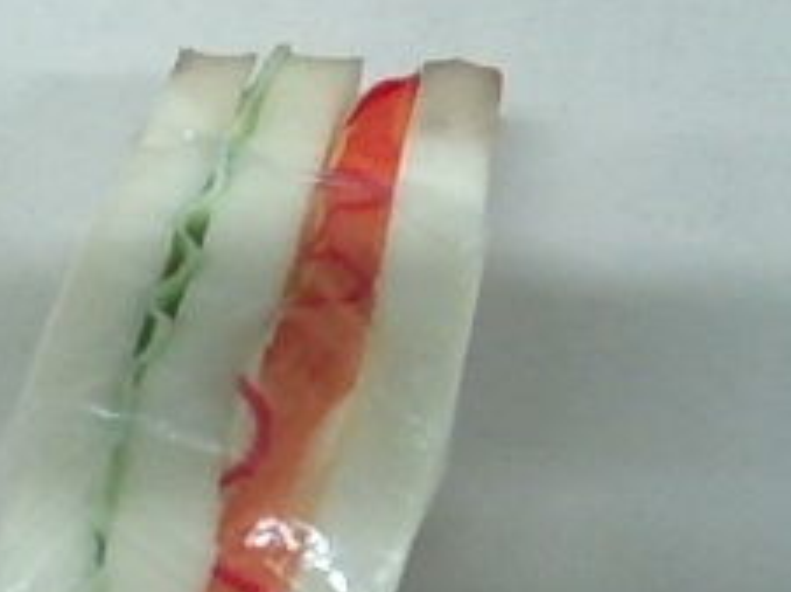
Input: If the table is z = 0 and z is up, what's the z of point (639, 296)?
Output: 0.0cm
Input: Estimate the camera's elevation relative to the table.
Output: 22.2cm
